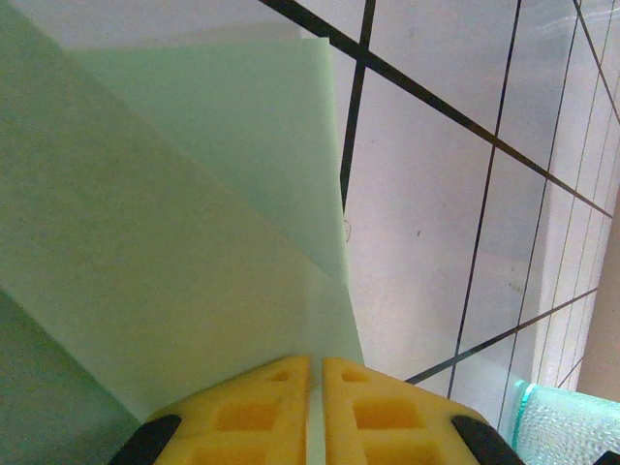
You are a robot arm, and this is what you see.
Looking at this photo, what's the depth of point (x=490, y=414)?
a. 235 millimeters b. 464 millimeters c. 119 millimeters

a

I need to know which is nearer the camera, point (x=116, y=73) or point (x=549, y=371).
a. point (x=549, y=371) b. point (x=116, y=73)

b

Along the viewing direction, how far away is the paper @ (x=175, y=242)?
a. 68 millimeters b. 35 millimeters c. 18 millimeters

a

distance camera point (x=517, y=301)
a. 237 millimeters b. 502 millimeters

a

